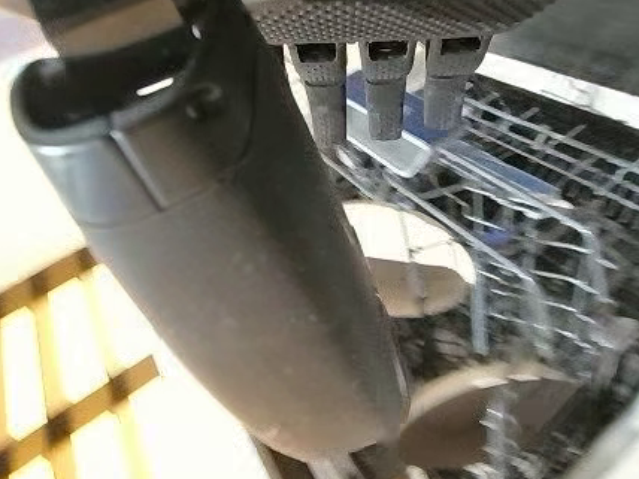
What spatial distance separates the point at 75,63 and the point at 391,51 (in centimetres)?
9.9

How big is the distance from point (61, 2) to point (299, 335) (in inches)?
2.11

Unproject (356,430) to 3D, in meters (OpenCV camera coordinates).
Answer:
(0.008, 0.041, 0.098)

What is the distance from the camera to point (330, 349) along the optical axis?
8.0 centimetres

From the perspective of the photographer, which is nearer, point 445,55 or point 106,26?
point 106,26

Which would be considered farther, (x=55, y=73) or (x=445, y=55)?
(x=445, y=55)

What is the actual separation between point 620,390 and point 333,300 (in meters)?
0.384

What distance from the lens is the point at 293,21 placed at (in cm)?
8.0

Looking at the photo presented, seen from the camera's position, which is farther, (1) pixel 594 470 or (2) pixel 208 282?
(1) pixel 594 470

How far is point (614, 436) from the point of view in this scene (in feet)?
1.043

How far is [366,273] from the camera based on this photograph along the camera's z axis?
0.288ft

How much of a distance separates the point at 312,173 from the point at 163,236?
0.023m

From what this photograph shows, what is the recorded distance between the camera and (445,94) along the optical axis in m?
0.141

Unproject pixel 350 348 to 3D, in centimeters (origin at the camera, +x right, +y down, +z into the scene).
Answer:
(0.6, 2.0, 8.3)

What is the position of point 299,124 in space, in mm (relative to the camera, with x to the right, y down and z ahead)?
(-3, -17, 65)

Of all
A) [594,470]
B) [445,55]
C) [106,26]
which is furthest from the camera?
[594,470]

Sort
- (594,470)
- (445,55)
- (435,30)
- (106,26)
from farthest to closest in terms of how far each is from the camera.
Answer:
(594,470)
(445,55)
(435,30)
(106,26)

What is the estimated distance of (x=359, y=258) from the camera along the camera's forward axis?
8.4 cm

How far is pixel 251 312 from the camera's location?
0.069 metres

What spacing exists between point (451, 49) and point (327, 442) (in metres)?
0.104

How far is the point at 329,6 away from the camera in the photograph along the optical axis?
70 millimetres

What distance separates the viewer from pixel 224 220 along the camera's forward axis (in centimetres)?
5.9
